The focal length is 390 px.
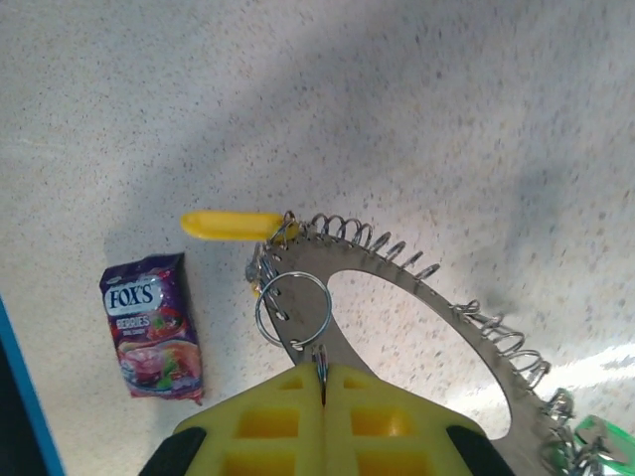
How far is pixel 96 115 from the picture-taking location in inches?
18.07

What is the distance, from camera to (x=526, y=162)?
26.1 cm

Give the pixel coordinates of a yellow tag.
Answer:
[231, 225]

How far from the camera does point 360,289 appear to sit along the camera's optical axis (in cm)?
32.8

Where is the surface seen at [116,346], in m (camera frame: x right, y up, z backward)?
(-0.229, -0.123, -0.440)

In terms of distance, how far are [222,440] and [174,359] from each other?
39.6cm

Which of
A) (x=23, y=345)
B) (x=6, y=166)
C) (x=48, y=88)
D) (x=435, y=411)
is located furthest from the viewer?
(x=23, y=345)

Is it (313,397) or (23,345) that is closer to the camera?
(313,397)

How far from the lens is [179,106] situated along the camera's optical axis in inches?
15.66

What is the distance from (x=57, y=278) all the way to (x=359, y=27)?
1.675ft

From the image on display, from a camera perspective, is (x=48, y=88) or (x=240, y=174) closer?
(x=240, y=174)

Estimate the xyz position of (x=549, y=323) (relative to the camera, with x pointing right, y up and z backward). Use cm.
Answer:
(16.0, -5.9, -26.5)

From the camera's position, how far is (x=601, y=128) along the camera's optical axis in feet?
0.788

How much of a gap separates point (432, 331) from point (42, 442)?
66.7 centimetres

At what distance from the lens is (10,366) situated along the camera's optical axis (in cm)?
64.4

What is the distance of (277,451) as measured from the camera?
2.30 inches

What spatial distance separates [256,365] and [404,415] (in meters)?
0.343

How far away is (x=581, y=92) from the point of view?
0.796 feet

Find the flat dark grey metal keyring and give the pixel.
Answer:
[377, 261]
